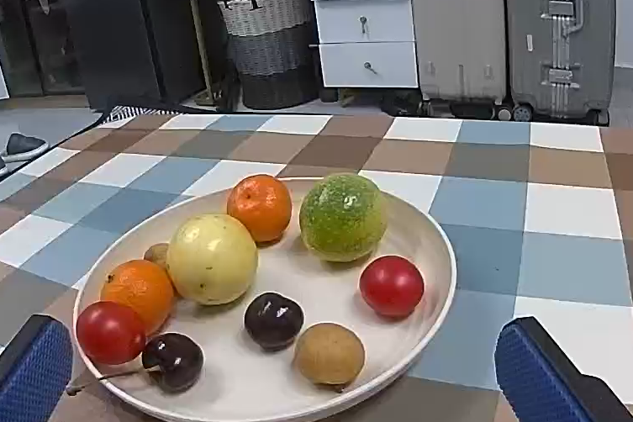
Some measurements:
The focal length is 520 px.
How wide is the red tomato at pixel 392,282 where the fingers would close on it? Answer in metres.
0.036m
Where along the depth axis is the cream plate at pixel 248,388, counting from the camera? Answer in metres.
0.257m
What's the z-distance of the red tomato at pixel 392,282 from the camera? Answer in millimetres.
277mm
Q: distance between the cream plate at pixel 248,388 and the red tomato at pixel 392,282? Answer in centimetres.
9.8cm
